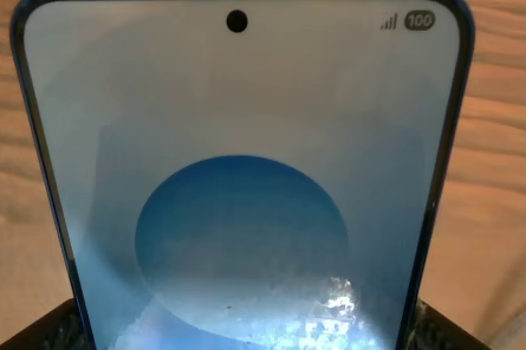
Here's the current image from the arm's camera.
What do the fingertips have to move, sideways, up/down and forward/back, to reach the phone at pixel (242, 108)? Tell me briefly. Approximately 0 cm left, 6 cm up and 1 cm back.
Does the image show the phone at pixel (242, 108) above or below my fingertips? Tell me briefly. The phone at pixel (242, 108) appears above the fingertips in the image.
